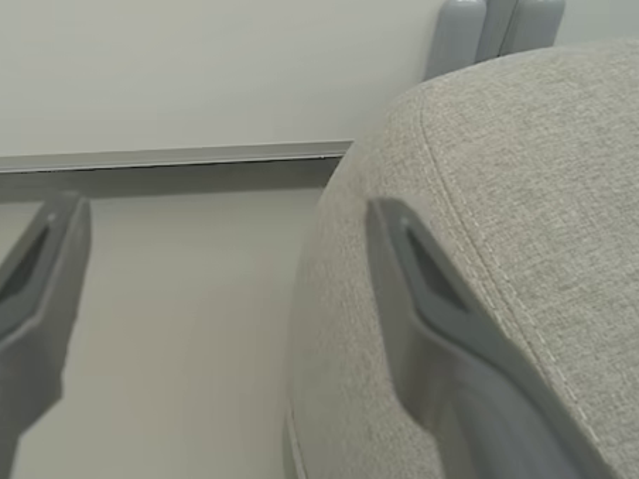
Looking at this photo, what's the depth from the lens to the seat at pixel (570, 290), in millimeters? 240 mm
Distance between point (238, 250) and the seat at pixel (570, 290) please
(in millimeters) 451 mm
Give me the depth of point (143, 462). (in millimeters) 517 mm
